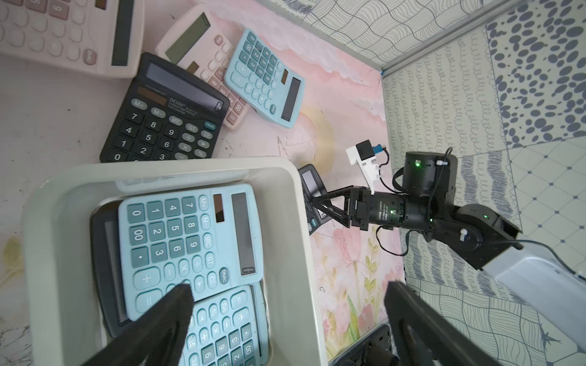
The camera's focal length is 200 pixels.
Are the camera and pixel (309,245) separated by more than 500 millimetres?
no
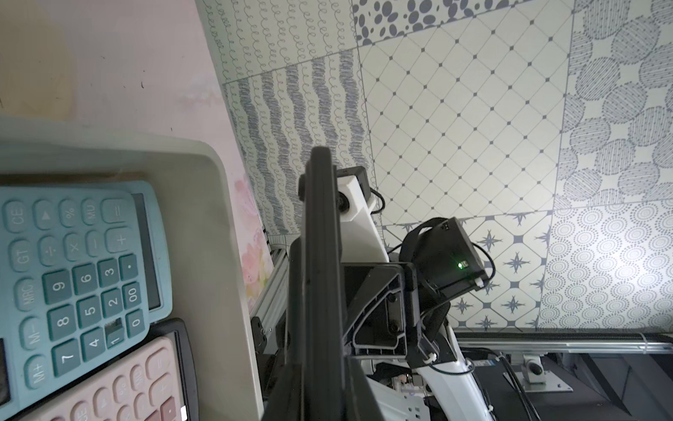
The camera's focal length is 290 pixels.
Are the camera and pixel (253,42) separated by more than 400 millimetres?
yes
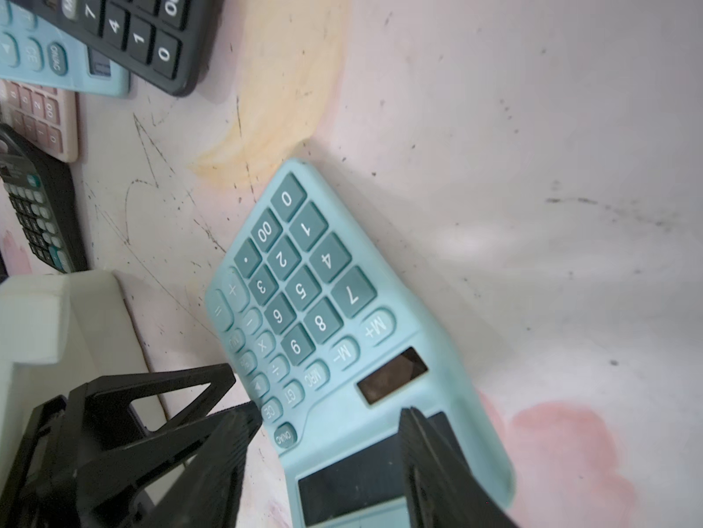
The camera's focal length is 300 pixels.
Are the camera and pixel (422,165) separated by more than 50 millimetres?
yes
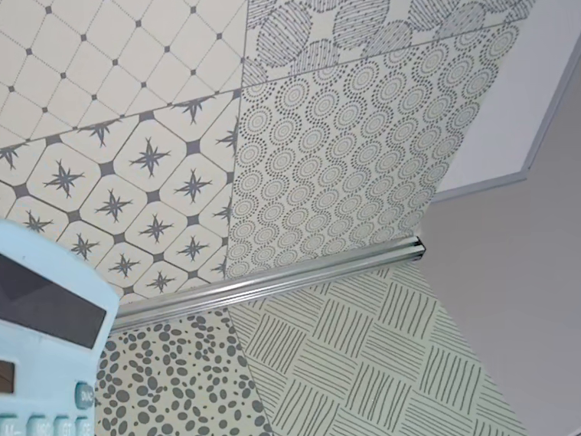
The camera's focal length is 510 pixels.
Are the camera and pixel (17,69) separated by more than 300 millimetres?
yes
